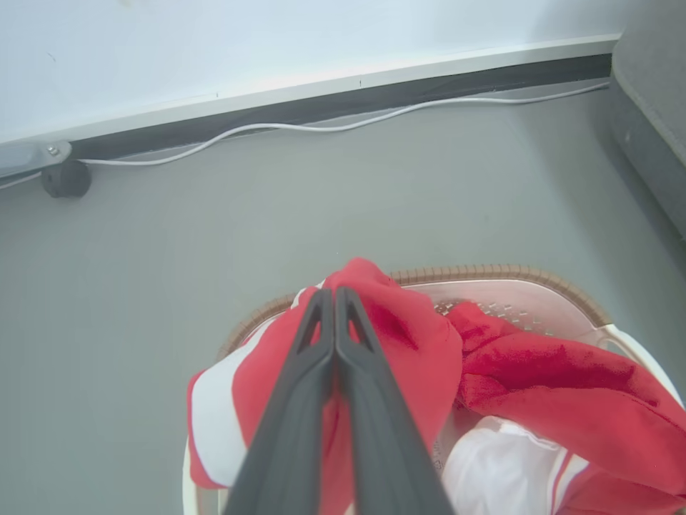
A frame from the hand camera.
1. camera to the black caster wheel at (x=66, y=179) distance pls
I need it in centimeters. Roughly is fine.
51
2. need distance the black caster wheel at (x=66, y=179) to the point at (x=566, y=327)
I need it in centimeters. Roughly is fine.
66
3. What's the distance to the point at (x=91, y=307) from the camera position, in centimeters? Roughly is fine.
45
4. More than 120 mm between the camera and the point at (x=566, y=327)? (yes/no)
yes
